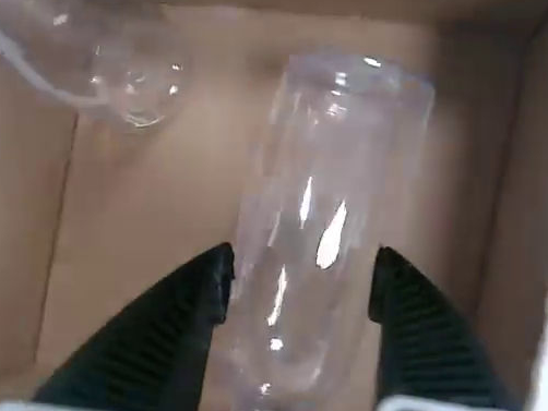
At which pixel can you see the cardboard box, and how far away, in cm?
(2, 224), 16.1 cm

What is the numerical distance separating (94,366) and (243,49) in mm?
126

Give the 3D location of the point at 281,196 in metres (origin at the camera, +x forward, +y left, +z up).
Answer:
(0.167, -0.002, 0.003)

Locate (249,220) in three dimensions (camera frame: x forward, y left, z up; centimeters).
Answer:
(17.1, 0.9, -0.5)

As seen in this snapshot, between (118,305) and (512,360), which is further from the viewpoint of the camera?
(118,305)

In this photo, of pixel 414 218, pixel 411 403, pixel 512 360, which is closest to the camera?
pixel 411 403

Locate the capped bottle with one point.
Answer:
[122, 71]

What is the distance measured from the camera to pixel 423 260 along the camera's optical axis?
15.8 centimetres

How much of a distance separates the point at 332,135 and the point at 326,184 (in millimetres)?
17

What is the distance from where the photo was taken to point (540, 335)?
10.7cm

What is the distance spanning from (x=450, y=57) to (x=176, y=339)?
12.4 cm

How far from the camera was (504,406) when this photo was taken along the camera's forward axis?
8.3cm

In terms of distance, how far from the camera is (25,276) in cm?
17.6

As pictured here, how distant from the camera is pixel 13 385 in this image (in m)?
0.170

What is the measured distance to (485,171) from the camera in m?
0.156

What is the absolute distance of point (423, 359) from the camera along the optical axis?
9.3 cm

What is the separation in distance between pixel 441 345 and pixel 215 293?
53 mm

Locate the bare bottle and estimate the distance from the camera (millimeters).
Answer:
(318, 233), 162 millimeters

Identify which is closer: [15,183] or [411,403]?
[411,403]

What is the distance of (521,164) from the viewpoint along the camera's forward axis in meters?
0.141
